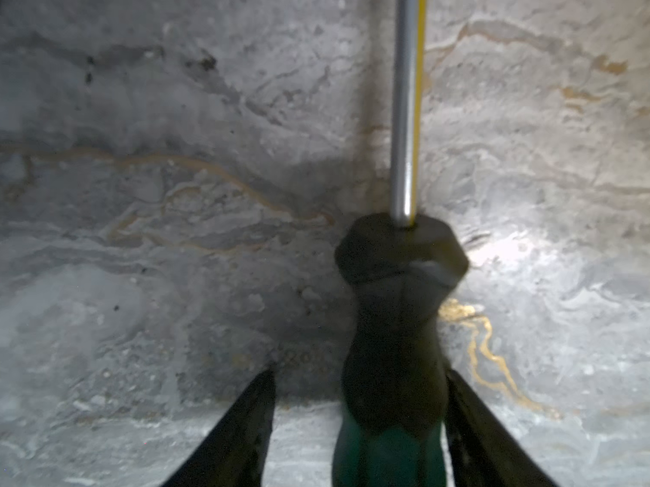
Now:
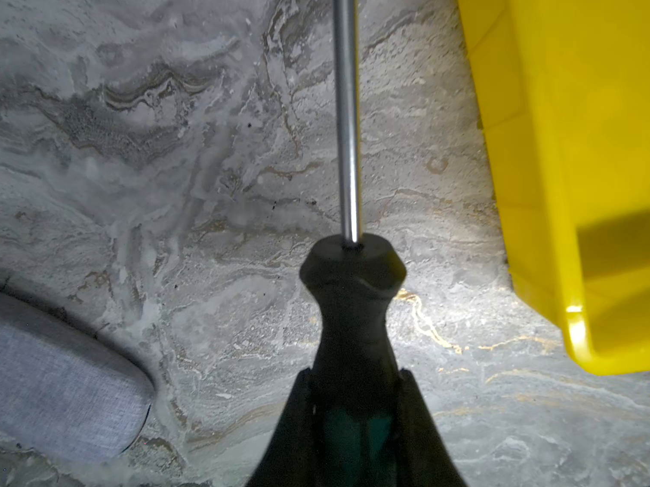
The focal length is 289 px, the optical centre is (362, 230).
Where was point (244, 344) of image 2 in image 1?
[96, 401]
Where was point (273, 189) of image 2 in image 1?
[74, 13]
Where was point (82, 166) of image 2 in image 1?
out of view
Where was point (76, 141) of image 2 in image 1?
out of view
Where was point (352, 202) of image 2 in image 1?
moved
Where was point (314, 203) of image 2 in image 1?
[209, 64]
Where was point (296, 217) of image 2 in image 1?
[162, 108]
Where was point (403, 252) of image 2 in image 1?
[462, 213]
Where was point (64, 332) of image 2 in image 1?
out of view
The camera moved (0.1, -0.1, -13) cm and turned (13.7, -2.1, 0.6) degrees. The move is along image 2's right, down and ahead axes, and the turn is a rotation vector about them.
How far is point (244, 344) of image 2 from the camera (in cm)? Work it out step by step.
Match in image 1: (96, 401)
Lens distortion: small, but non-square pixels can throw off triangulation
Depth ~ 21.8 cm
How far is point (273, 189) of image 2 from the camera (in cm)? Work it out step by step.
Match in image 1: (74, 13)
Lens distortion: small, but non-square pixels can throw off triangulation
Depth ~ 20.6 cm
